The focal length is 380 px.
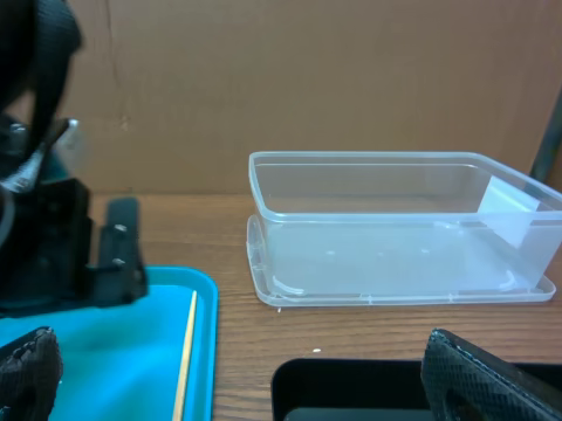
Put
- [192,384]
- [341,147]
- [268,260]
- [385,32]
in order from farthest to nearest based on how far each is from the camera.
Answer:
[341,147] > [385,32] > [268,260] > [192,384]

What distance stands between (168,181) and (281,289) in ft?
1.036

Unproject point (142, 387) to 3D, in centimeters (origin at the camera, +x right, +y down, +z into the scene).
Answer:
(-10.8, 13.8, 28.5)

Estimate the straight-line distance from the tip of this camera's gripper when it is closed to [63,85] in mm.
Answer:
132

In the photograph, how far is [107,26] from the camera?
498 millimetres

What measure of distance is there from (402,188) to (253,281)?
0.832 ft

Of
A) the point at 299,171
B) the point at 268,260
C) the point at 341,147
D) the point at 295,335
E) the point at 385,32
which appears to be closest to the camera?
the point at 295,335

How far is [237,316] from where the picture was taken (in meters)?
0.372

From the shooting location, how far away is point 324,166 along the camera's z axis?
506 millimetres

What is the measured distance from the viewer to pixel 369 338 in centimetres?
36.2

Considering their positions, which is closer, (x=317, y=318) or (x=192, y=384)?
(x=192, y=384)

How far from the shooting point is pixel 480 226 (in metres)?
0.380

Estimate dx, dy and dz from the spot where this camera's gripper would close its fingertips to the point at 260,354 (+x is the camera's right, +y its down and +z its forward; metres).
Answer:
(-0.008, 0.092, 0.237)

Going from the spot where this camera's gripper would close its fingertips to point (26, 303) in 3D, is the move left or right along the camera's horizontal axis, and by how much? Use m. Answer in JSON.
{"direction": "left", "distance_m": 0.114}

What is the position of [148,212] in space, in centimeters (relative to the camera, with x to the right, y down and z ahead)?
(-20.2, 0.3, 56.0)

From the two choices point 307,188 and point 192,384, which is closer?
point 192,384

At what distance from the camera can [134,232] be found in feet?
0.684

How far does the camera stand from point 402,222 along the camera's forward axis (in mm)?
366

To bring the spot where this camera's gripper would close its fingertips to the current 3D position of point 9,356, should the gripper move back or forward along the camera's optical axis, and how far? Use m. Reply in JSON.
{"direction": "back", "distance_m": 0.024}

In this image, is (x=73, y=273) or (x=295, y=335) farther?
(x=295, y=335)

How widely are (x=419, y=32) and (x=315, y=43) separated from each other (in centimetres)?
15.0

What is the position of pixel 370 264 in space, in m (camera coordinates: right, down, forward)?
(0.088, 0.054, 0.391)

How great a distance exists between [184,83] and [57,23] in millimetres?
433

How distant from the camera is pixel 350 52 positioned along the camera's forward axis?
1.840 feet

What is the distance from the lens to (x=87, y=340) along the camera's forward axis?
32.1cm

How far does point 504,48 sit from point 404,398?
1.757ft

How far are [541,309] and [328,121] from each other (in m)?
0.361
